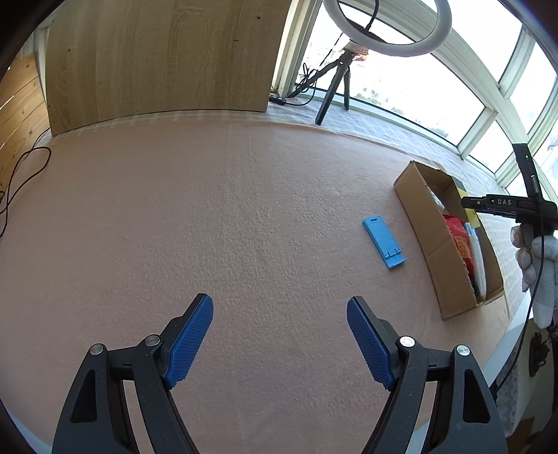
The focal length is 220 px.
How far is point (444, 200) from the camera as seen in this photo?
14.31 inches

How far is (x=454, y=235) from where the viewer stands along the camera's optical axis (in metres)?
0.248

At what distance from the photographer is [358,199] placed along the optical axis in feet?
0.985

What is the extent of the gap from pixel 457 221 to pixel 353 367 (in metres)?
0.301

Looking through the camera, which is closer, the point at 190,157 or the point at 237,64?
the point at 190,157

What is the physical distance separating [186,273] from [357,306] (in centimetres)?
15.8

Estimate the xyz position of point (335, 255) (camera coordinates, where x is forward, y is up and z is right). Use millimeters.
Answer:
(239, -20, 63)

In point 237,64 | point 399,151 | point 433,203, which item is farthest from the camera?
point 399,151

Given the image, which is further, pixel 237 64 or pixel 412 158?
pixel 412 158

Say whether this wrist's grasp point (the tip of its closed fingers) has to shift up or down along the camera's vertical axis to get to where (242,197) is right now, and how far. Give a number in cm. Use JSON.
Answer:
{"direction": "up", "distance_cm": 8.4}

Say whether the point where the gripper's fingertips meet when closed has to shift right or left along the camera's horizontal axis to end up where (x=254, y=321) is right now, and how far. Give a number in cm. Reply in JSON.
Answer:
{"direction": "left", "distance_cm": 2.3}

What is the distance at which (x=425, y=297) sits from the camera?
0.776ft

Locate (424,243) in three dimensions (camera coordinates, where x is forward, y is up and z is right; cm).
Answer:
(27.3, -0.8, 21.9)

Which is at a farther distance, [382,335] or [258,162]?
[258,162]

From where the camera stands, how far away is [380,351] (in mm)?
69

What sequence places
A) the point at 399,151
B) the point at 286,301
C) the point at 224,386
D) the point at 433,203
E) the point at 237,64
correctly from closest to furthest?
the point at 224,386 → the point at 286,301 → the point at 433,203 → the point at 237,64 → the point at 399,151

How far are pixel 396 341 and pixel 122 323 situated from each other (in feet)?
0.693

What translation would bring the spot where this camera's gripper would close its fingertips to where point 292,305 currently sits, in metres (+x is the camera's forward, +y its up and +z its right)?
(0.068, -0.029, 0.012)

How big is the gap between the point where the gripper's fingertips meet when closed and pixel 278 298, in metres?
0.072

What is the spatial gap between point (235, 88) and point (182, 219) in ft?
0.962

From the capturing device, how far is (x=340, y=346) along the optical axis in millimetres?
185

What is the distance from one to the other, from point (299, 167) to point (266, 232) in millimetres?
129

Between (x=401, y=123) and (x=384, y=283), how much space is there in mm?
632

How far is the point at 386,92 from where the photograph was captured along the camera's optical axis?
1.665ft

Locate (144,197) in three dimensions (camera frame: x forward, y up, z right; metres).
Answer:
(0.223, 0.050, -0.166)

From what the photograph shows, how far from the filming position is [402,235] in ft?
0.933

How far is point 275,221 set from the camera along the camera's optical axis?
9.65 inches
